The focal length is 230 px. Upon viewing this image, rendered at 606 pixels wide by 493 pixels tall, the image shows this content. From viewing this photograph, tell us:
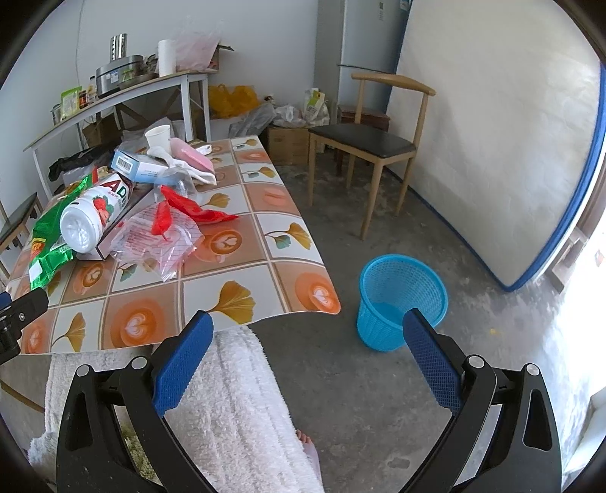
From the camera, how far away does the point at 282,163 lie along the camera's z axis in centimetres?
153.9

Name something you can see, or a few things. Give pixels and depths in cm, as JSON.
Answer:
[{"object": "whole basket", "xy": [402, 300], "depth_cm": 69.7}]

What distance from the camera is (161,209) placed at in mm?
215

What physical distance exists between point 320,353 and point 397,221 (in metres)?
0.799

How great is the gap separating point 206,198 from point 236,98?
5.391 ft

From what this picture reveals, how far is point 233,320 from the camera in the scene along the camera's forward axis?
0.615 ft

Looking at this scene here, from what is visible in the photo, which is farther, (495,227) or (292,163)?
(292,163)

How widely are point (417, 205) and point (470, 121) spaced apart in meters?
0.608

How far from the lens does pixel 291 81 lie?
1.720m

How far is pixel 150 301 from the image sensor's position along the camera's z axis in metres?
0.190

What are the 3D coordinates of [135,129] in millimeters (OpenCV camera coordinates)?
(-1507, -1035, 1366)

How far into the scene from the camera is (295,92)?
180.7cm

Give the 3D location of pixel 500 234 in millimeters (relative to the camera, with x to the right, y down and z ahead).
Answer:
(892, -70, 821)

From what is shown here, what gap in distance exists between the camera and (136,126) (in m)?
1.358

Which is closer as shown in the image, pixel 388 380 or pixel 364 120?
pixel 388 380

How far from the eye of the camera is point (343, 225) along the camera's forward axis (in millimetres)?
1102

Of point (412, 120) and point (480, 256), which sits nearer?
point (480, 256)

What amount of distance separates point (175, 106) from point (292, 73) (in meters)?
1.065
